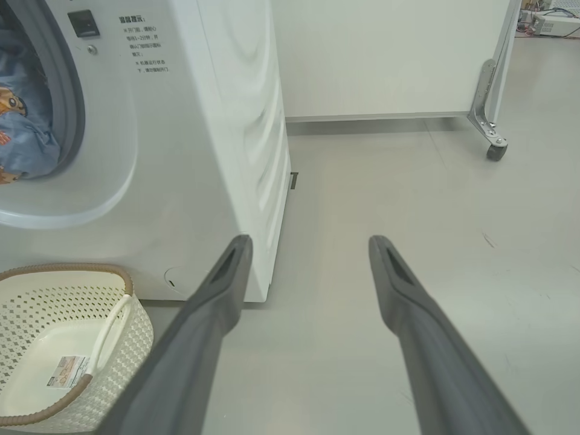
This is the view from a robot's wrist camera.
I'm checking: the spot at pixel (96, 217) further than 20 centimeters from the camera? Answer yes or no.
yes
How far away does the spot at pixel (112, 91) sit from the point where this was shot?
around 29.5 centimeters
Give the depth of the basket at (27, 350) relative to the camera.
around 52.9 centimeters
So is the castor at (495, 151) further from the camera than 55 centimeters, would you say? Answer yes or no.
yes
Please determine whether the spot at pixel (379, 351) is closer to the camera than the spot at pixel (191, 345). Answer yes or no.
no
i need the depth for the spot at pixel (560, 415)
around 38.9 centimeters
